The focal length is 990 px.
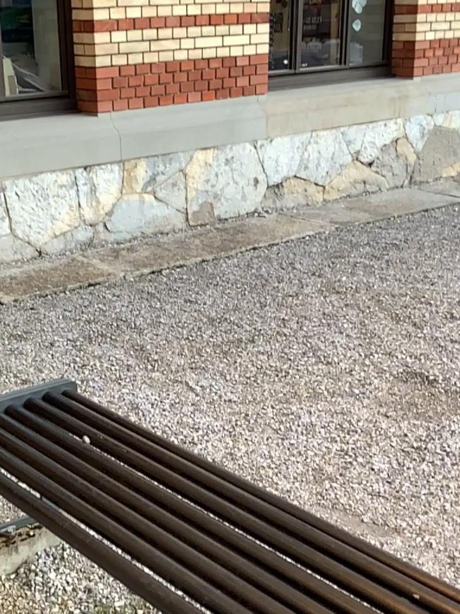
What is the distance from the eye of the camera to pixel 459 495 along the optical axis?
3.47m

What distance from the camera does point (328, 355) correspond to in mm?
4768

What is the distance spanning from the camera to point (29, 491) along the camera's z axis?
2.42 m

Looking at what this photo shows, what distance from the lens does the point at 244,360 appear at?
15.4 ft

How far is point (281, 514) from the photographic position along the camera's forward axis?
7.60 feet

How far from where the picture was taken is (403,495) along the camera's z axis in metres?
3.47

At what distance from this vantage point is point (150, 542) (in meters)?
2.18
